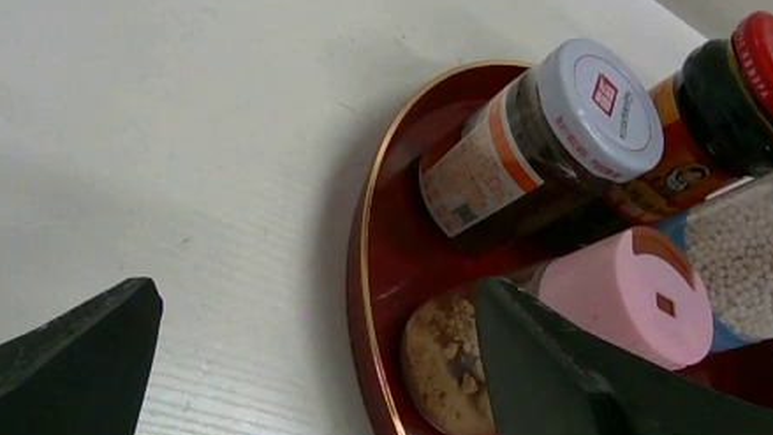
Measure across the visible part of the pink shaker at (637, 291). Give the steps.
True size ≈ 4.9 cm
Opposite edges: (578, 252), (710, 340)
Size in the image = √((710 - 578)² + (340 - 252)²) = 159 px
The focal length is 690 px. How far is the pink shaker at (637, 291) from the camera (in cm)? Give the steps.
Depth = focal length × true size / size in the image = 690 × 4.9 / 159 = 21.3 cm
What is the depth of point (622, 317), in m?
0.205
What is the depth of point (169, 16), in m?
0.301
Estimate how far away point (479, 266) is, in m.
0.335
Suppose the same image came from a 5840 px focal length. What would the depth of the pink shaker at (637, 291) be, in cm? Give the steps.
Depth = focal length × true size / size in the image = 5840 × 4.9 / 159 = 180.0 cm
